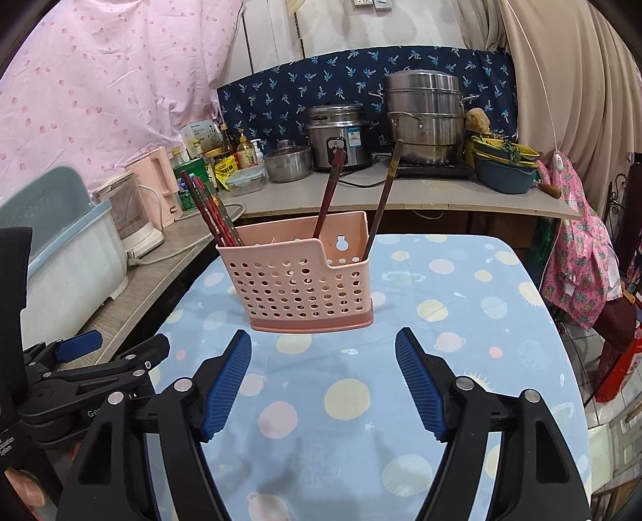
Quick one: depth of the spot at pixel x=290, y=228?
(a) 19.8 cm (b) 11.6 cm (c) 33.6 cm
(c) 33.6 cm
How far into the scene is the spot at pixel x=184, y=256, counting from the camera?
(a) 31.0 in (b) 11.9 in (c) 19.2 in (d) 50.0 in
(c) 19.2 in
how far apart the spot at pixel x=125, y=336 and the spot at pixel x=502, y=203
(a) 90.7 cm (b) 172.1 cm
(a) 90.7 cm
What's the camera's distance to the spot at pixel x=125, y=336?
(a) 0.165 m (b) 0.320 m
(b) 0.320 m
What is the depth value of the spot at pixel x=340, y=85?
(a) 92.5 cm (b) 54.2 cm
(a) 92.5 cm
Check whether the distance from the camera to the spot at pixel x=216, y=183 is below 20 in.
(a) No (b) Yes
(a) No
